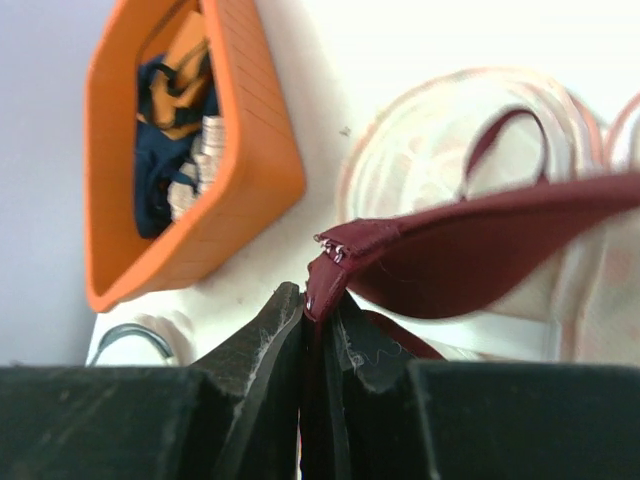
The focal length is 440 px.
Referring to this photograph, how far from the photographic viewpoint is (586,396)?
3.2 centimetres

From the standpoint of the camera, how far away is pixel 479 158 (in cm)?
27.9

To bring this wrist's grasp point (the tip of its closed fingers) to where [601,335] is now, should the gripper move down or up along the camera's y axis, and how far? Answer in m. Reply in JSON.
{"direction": "down", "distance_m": 0.032}

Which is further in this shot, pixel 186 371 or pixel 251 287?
pixel 251 287

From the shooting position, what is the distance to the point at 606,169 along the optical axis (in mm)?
223

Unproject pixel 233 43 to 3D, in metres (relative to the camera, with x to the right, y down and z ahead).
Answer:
(-0.076, -0.172, 0.378)

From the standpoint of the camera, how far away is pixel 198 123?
0.441 m

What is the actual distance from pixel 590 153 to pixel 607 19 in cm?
8.7

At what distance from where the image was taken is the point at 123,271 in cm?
47.7

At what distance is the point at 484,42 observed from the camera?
11.75 inches

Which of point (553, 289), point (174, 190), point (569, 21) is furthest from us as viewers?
point (174, 190)

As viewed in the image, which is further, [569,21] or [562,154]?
[569,21]

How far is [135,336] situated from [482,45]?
452 mm

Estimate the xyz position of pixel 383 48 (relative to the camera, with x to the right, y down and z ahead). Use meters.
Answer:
(0.053, -0.161, 0.364)

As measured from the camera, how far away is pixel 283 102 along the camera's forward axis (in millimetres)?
429

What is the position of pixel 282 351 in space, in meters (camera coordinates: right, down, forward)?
(-0.008, 0.022, 0.087)

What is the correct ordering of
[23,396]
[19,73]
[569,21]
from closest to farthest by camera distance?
1. [23,396]
2. [569,21]
3. [19,73]

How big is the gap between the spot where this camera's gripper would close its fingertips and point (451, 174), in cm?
18.6

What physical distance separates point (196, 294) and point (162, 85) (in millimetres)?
242

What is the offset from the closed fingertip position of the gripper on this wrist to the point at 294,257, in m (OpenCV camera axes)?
(-0.021, -0.002, 0.248)

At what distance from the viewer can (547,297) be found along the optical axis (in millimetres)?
228

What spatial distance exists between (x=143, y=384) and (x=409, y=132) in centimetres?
30.0

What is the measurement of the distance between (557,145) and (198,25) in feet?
1.296

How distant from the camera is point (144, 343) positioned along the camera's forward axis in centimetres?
48.7

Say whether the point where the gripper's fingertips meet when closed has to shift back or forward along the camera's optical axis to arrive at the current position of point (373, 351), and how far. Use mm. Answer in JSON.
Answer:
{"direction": "back", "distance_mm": 63}

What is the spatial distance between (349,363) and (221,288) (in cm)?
40.9
